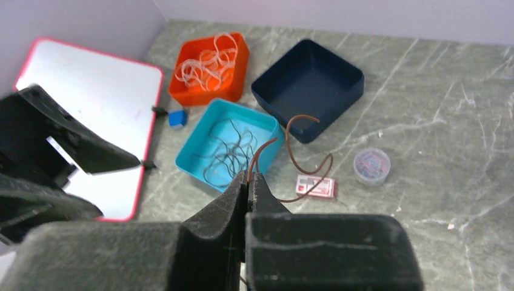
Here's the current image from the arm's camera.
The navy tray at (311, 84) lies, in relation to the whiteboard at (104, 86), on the right side of it in the image.
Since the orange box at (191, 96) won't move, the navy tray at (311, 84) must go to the left in the image to meet it.
